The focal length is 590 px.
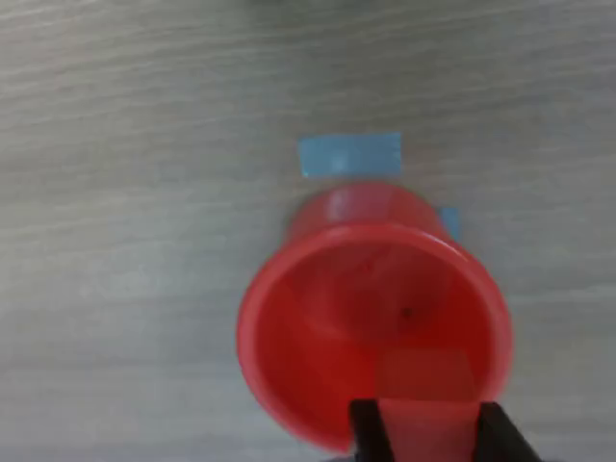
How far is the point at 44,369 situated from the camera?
311 mm

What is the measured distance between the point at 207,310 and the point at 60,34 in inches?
5.48

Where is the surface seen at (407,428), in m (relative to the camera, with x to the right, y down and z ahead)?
(0.025, 0.049, 0.148)

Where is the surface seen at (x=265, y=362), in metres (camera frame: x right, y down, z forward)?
(-0.016, 0.048, 0.220)

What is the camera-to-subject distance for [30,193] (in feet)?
0.900

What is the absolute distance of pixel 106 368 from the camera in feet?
1.009

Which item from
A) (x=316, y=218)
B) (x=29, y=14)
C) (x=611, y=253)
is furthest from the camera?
(x=611, y=253)

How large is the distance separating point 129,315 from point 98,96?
107mm

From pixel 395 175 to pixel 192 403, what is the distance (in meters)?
0.162

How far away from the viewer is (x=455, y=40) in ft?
0.778

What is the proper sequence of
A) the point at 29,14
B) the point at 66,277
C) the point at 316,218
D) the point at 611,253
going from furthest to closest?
the point at 66,277 > the point at 611,253 > the point at 29,14 > the point at 316,218

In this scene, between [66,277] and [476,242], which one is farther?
[66,277]

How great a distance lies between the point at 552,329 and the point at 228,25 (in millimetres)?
202

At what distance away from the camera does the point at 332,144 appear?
256 mm

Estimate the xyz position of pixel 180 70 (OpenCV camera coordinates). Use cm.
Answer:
(-5.3, -6.8, 24.9)

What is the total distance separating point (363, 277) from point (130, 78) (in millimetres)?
134

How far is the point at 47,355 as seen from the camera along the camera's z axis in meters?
0.307

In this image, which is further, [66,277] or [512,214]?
[66,277]

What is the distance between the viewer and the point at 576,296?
274mm

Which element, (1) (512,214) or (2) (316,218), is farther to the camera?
(1) (512,214)

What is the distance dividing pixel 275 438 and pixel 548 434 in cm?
14.1

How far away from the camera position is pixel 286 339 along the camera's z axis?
0.250m

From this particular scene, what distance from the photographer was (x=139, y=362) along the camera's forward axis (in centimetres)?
30.5
